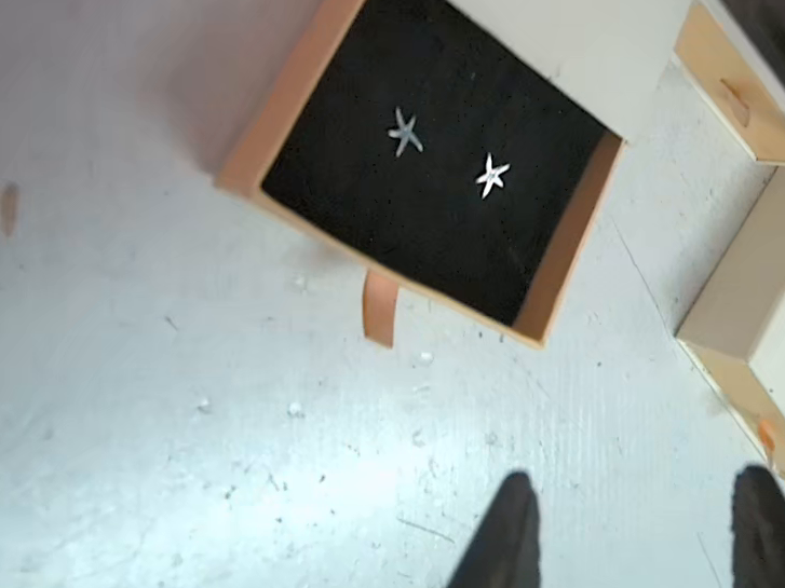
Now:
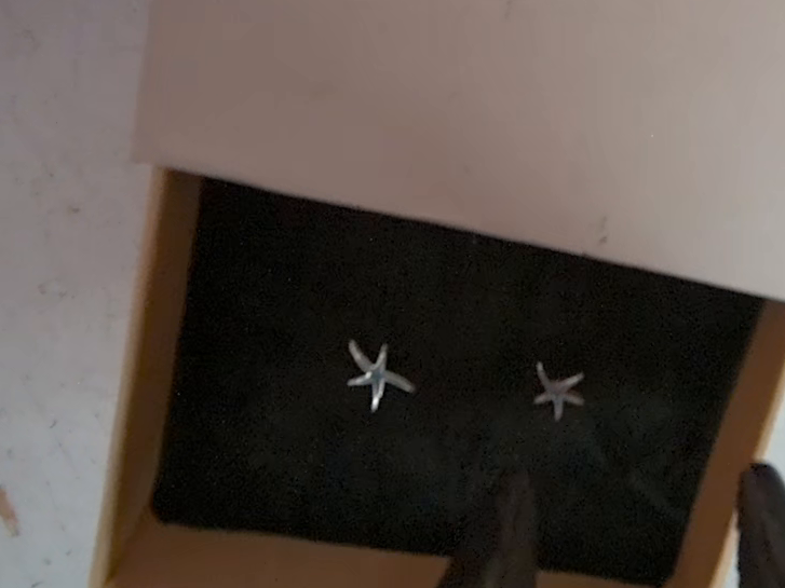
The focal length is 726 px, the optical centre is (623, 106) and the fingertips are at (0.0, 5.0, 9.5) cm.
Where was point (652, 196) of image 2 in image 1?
[578, 66]
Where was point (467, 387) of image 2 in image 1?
[445, 160]
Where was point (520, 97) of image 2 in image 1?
out of view
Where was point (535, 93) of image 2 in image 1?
out of view
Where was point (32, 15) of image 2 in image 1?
out of view
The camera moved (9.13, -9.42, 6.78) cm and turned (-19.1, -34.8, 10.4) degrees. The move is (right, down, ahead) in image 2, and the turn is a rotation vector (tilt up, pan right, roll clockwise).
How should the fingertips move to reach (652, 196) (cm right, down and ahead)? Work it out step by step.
Match in image 1: (578, 66)
Lens distortion: small
Without the rotation = (578, 66) rotated by (19.1, 34.8, -10.4) degrees = (1047, -265)
Disparity in y = -265 − 196 = -461 px
Pixels from centre = -265 − 106 = -371 px
Depth = (focal length × move down − pixels from centre × move ahead) ÷ disparity = (726 × (-9.42) − (-371) × 6.78) ÷ (-461) = (-6838.92 − (-2515.38)) ÷ (-461) = -4323.54 ÷ (-461) = 9.4 cm
Right of the camera = (x − centre x) × depth ÷ focal length = (652 − 623) × 9.4 ÷ 726 = 0.4 cm
Down from the camera = (y − centre y) × depth ÷ focal length = (196 − 106) × 9.4 ÷ 726 = 1.2 cm
Offset = (right, down, depth) − fingertips = (0.4, 1.2, 9.4) − (0.0, 5.0, 9.5) = (0.4, -3.8, -0.1) cm
Would the fingertips close on that exact spot? no
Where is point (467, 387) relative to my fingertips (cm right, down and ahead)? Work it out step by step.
Match in image 1: (445, 160)
Lens distortion: small
Without the rotation = (445, 160) rotated by (19.1, 34.8, -10.4) degrees = (895, -106)
Disparity in y = -106 − 387 = -493 px
Pixels from centre = -106 − 106 = -212 px
Depth = (focal length × move down − pixels from centre × move ahead) ÷ disparity = (726 × (-9.42) − (-212) × 6.78) ÷ (-493) = (-6838.92 − (-1437.36)) ÷ (-493) = -5401.56 ÷ (-493) = 11.0 cm
Right of the camera ≈ -2.4 cm
Down from the camera ≈ 4.0 cm
Offset = (right, down, depth) − fingertips = (-2.4, 4.0, 11.0) − (0.0, 5.0, 9.5) = (-2.4, -1.0, 1.5) cm
Would the fingertips close on that exact spot? no
